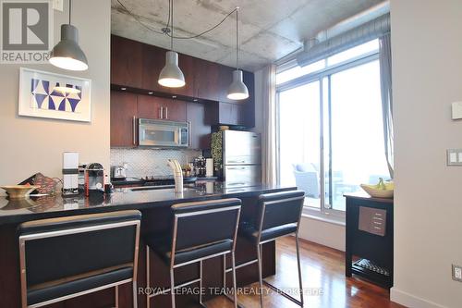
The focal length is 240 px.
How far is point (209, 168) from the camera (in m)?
4.426
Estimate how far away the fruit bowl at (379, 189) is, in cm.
244.9
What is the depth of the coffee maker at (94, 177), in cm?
207.2
